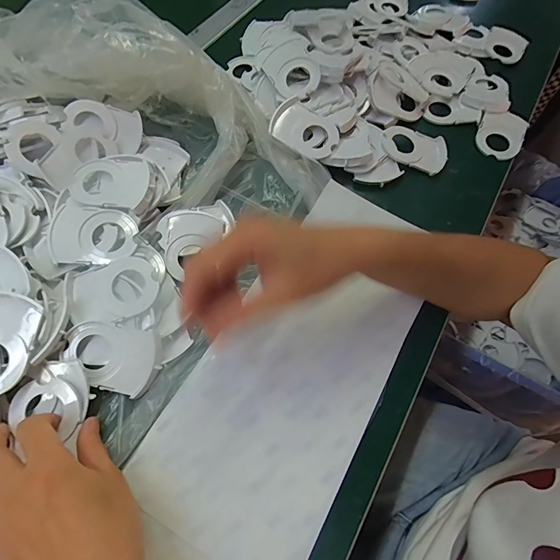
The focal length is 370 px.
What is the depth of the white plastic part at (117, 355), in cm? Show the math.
Opposite edges: (62, 355), (160, 355)
True span ≈ 8.3 cm
Span in the image = 160 - 62 = 98 px
Distance from the camera = focal length × true span / span in the image = 370 × 8.3 / 98 = 31.3 cm
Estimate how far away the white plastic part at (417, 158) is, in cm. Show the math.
Opposite edges: (381, 141), (447, 159)
True span ≈ 8.6 cm
Span in the image = √((447 - 381)² + (159 - 141)²) = 68 px
Distance from the camera = focal length × true span / span in the image = 370 × 8.6 / 68 = 46.8 cm
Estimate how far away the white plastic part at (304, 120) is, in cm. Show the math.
Opposite edges: (275, 111), (333, 150)
True span ≈ 8.2 cm
Span in the image = √((333 - 275)² + (150 - 111)²) = 70 px
Distance from the camera = focal length × true span / span in the image = 370 × 8.2 / 70 = 43.3 cm
